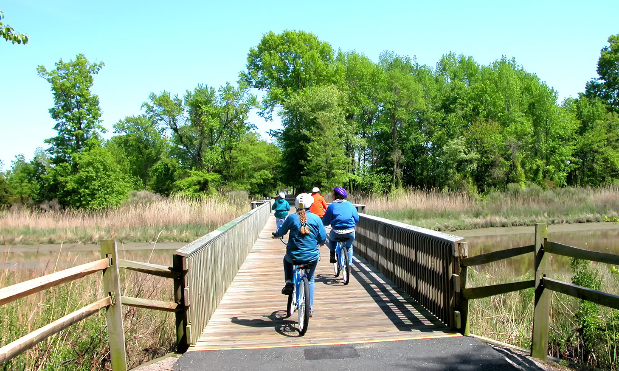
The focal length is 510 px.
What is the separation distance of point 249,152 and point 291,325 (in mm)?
43907

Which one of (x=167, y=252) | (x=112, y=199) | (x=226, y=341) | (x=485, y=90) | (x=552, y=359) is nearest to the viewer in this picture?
(x=552, y=359)

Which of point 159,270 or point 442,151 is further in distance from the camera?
point 442,151

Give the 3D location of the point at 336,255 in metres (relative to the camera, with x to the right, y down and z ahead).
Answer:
(0.49, 1.26, 9.19)

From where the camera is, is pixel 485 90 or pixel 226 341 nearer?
pixel 226 341

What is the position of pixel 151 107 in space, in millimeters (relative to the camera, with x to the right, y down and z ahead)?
(-14282, -7035, 46432)

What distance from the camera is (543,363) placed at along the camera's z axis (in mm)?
4796

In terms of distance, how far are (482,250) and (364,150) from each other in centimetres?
3400

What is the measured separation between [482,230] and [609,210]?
9.20 m

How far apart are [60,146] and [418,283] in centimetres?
4714

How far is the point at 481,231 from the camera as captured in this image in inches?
1012

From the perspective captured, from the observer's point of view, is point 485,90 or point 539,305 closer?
point 539,305

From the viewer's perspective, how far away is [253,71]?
5278 centimetres

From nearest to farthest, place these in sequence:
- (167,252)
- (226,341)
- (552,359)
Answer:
(552,359)
(226,341)
(167,252)

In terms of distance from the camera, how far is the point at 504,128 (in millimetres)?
48153

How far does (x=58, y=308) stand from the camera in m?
6.67

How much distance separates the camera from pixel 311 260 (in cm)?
637

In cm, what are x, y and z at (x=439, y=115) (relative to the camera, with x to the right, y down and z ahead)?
(1342, -727, 5285)

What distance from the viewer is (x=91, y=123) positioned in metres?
47.7

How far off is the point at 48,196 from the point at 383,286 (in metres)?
47.6

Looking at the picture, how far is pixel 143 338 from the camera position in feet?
22.0

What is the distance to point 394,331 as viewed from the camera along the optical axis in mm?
5957

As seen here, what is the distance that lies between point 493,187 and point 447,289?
138 feet
